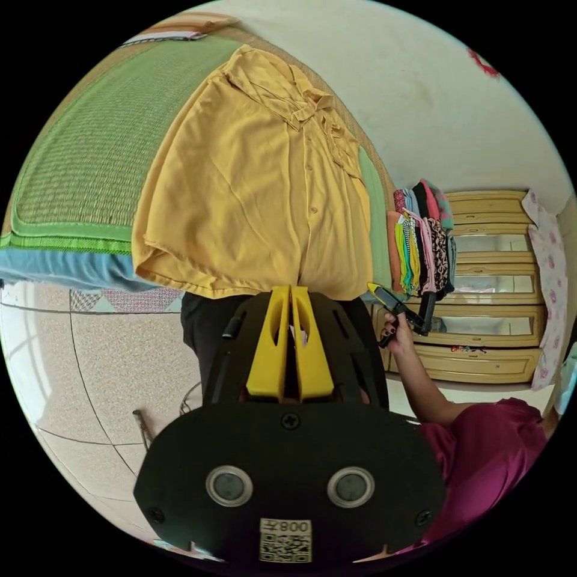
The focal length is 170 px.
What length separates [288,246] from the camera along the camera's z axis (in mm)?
245

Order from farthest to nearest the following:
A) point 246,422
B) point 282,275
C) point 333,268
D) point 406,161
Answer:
1. point 406,161
2. point 333,268
3. point 282,275
4. point 246,422

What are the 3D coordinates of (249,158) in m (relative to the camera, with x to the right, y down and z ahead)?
(-0.064, -0.208, 0.209)

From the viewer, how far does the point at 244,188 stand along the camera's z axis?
0.666 feet

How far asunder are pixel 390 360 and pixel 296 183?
176.9 cm

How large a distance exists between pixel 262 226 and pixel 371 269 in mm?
364

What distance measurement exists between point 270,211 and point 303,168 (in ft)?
0.520

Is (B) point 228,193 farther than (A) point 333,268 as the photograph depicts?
No

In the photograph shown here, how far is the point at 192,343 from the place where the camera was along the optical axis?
0.217m

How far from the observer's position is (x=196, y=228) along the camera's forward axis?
157mm

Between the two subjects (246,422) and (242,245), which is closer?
(246,422)

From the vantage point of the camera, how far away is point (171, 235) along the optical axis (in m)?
0.133

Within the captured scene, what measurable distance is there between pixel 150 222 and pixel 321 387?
7.45 inches

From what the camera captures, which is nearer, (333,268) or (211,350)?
(211,350)

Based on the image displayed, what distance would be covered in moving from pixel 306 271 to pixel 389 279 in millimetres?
607

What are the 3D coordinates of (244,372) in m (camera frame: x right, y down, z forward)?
(-0.019, 0.034, 0.066)

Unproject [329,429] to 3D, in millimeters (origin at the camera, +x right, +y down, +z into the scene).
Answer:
(13, 44, 44)

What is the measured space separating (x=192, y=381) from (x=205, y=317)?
685 millimetres

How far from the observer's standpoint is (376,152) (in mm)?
815

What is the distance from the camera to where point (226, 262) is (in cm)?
18.8

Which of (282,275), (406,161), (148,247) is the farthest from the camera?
(406,161)

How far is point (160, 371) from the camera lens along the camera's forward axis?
550 mm

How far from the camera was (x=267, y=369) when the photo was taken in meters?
0.068
